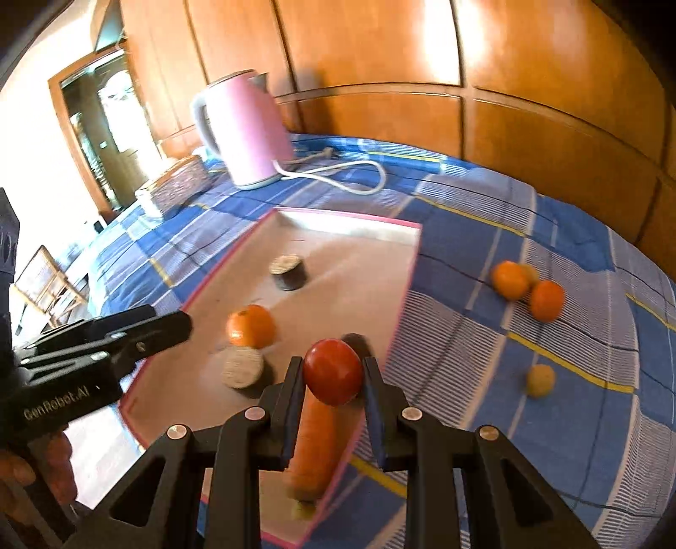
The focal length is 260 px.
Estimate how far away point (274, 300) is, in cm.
25.1
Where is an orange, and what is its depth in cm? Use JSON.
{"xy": [250, 326], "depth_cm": 19.4}
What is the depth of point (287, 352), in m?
0.21
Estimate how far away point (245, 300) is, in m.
0.26
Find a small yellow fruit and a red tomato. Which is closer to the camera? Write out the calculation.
Small yellow fruit: pixel (540, 380), depth ≈ 14.0 cm
Red tomato: pixel (333, 372), depth ≈ 10.5 cm
Compare the depths: 10.5 < 14.0
Closer to the camera: red tomato
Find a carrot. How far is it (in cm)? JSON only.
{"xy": [315, 448], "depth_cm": 13.2}
